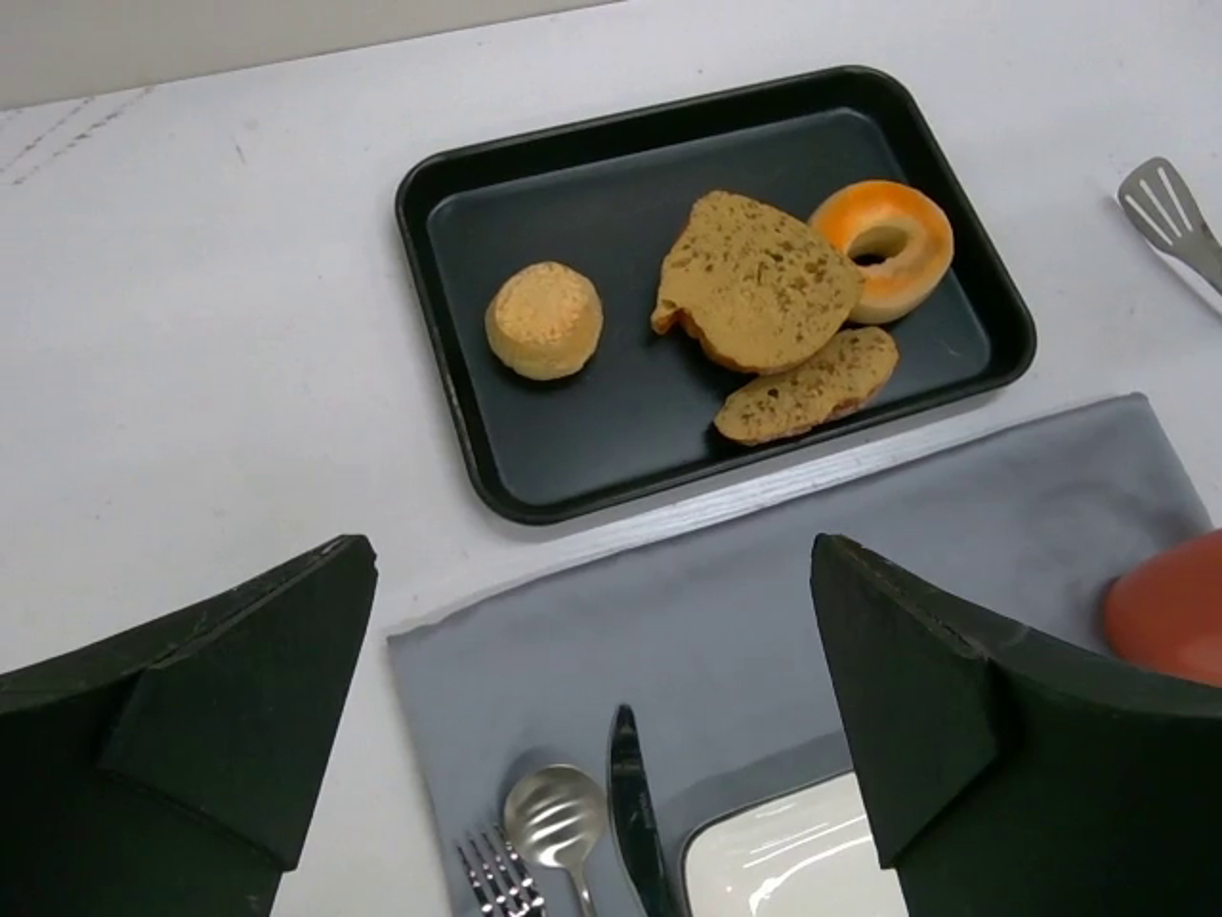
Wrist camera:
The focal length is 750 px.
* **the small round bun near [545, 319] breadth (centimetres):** 6.2
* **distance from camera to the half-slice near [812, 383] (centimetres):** 40.7
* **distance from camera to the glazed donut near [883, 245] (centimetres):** 44.8
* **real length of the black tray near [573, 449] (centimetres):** 34.0
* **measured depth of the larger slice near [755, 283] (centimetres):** 41.6
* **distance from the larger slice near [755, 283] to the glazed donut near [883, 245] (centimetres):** 9.5
